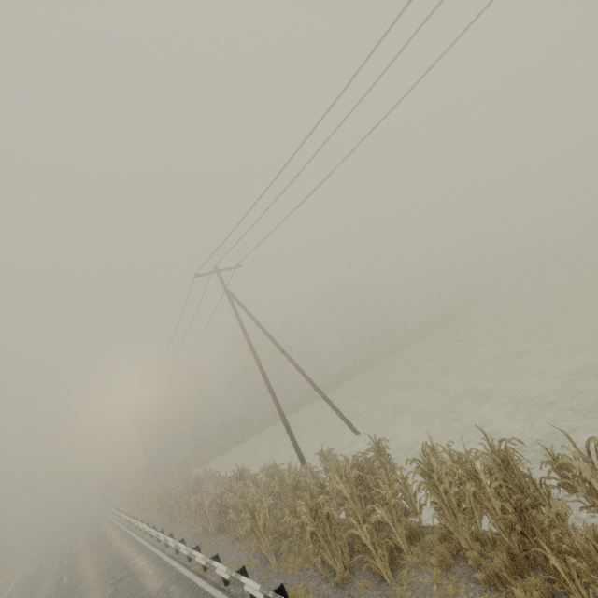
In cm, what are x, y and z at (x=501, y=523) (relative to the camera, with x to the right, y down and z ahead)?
(358, 397, 529)

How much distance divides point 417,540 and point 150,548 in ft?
50.2

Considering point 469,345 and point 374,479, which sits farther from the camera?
point 469,345

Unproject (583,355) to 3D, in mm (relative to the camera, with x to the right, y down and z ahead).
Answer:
(12839, 2551, 13492)

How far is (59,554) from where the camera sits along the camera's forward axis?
25.6 m

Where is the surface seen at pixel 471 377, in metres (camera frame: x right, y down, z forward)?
(10.64, 4.82, 18.45)

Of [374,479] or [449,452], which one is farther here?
[374,479]

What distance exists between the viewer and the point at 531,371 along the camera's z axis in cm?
1472

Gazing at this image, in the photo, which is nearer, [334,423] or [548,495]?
[548,495]

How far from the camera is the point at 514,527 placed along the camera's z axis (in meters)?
4.97

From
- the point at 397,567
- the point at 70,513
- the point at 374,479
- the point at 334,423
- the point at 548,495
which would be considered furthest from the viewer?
the point at 70,513

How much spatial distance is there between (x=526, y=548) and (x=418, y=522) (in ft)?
9.17

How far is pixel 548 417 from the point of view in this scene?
10.2 metres

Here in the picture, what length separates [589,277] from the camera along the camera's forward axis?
29.0m

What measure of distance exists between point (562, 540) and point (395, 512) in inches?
133

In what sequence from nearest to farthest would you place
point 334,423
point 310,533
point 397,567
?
1. point 397,567
2. point 310,533
3. point 334,423

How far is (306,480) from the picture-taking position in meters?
11.5

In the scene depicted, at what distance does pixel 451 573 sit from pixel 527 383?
36.0 ft

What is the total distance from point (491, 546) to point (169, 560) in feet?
43.2

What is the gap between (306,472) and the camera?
11.7 m
